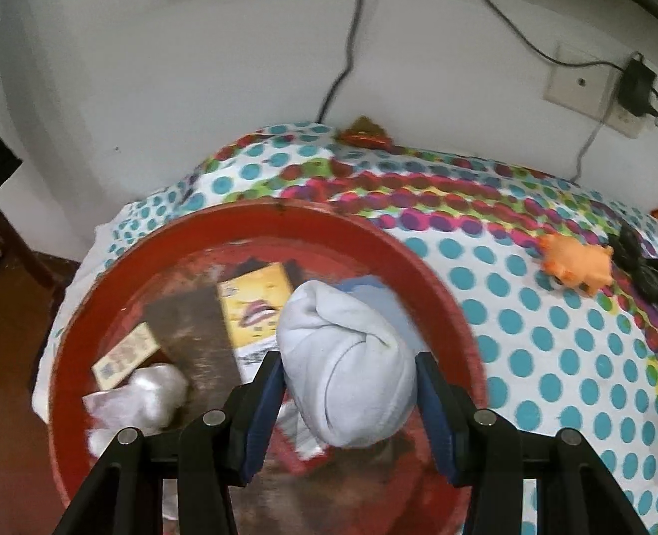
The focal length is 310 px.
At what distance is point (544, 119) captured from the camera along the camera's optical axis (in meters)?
0.29

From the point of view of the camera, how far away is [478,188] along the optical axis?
32.4 cm

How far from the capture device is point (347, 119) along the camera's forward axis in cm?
37.9

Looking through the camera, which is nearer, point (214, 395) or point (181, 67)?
point (214, 395)

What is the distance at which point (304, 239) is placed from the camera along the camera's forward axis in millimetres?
272

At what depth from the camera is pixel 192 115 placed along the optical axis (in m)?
0.41

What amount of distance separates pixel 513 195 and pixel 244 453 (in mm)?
378

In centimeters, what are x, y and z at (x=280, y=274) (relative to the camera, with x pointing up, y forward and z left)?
(-0.5, 22.0, 3.5)

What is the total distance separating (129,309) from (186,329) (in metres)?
0.07

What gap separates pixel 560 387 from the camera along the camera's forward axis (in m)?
0.17

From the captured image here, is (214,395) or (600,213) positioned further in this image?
(600,213)

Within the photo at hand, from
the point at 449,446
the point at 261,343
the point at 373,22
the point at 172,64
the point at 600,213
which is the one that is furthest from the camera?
the point at 172,64

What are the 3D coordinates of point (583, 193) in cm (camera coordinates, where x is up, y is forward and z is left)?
(11.4, 32.3, -36.8)

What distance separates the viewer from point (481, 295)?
234mm

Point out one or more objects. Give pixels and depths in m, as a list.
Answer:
- rolled sock [346, 366]: 0.095 m
- red tray [431, 286]: 0.197 m

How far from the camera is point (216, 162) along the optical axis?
350 mm

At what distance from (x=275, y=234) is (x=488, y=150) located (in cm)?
30.7
